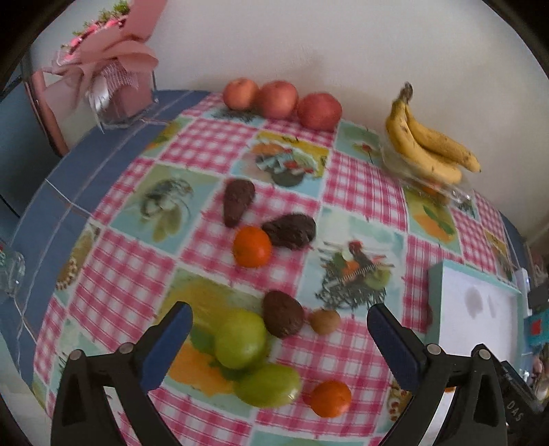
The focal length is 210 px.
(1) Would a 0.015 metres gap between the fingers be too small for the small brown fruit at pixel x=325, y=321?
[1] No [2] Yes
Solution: 2
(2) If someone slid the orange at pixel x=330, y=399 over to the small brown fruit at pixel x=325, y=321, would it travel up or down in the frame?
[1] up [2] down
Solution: 1
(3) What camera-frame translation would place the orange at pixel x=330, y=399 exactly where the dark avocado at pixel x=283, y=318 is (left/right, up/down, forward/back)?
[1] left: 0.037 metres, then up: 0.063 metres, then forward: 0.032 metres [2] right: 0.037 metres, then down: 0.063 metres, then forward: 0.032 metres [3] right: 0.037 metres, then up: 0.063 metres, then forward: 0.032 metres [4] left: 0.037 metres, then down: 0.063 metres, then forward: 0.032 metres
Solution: 1
